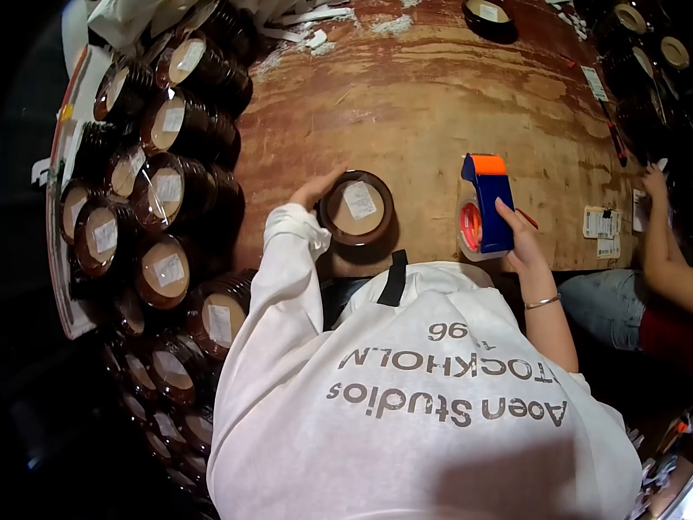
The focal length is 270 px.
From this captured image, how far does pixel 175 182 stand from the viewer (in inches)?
16.47

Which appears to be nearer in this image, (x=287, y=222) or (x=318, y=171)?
(x=287, y=222)

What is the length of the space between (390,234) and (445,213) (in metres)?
0.14

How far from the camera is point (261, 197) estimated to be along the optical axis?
611 millimetres

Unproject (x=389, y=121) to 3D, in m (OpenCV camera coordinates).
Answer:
(0.091, -0.317, 0.543)

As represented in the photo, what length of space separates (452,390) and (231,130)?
65.4cm

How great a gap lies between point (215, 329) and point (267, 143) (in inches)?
17.41

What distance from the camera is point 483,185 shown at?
32.7cm

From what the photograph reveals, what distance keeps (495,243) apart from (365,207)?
0.898ft

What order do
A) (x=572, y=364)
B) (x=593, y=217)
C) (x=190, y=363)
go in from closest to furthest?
(x=572, y=364) → (x=190, y=363) → (x=593, y=217)

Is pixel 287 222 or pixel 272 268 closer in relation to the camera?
pixel 272 268

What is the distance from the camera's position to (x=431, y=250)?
1.851 ft

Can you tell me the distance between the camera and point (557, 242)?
508mm

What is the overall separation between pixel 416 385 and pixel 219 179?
1.689ft

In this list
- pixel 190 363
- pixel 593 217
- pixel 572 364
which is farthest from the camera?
pixel 593 217

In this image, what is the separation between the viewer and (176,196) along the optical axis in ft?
1.38

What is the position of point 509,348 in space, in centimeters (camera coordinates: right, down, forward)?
(16.1, 9.0, 21.9)

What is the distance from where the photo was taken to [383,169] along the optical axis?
560 millimetres

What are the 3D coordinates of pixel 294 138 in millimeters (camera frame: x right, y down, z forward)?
(-130, -287, 581)

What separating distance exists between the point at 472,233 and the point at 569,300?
49.0 cm

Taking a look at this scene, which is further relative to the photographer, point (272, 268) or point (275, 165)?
point (275, 165)

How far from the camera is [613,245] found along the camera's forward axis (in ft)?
1.52

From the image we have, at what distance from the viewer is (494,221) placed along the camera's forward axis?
0.33m
